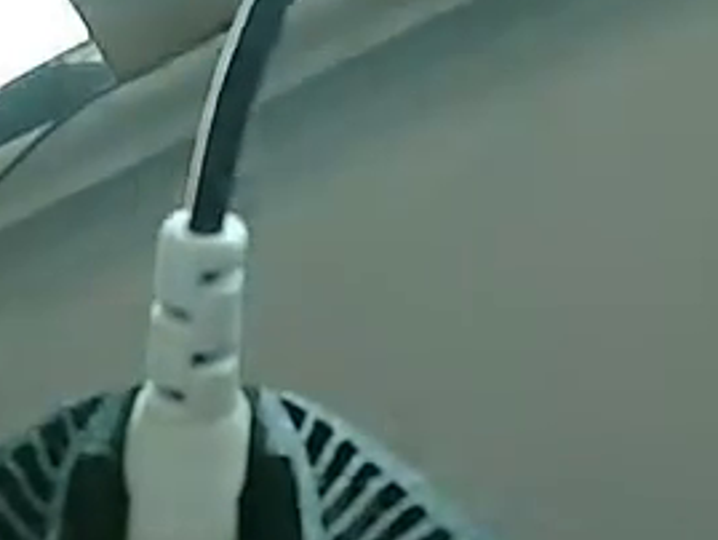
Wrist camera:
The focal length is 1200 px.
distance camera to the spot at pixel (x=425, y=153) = 47.2 cm
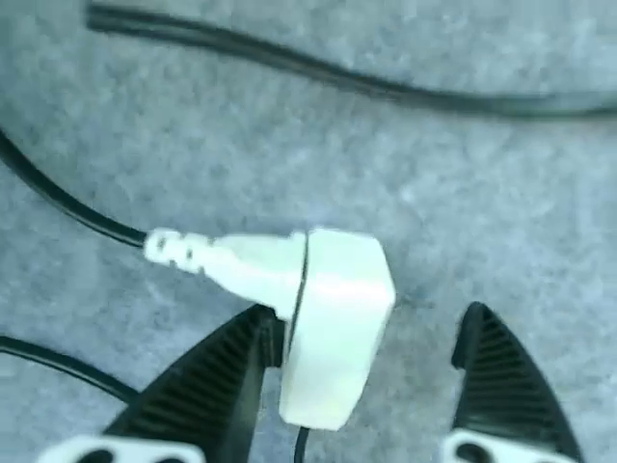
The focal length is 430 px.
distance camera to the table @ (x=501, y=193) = 11.7 cm
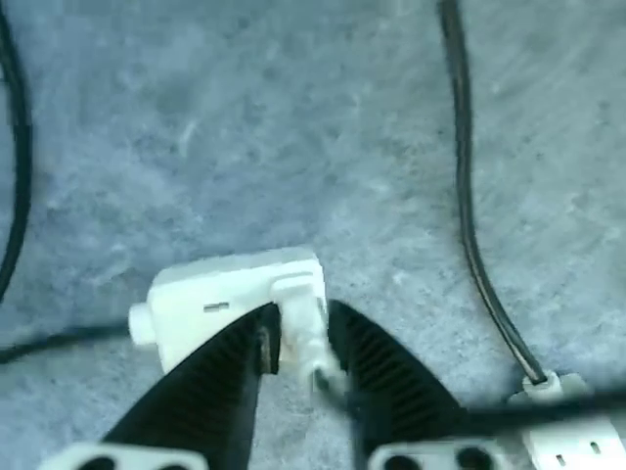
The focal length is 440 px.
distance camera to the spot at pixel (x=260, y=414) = 16.3 cm
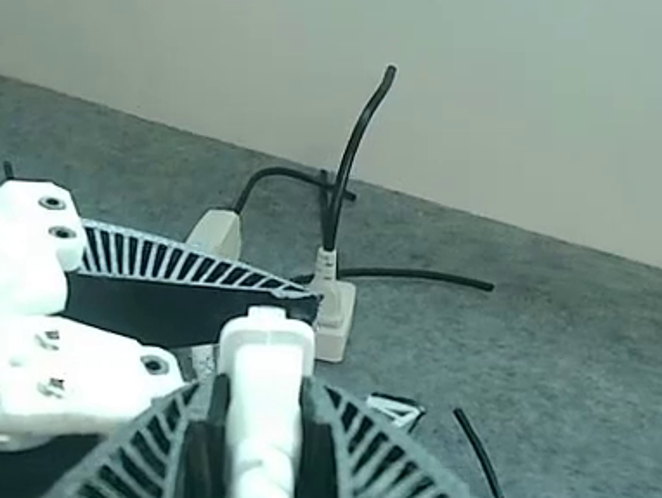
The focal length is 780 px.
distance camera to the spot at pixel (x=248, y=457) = 11.2 cm
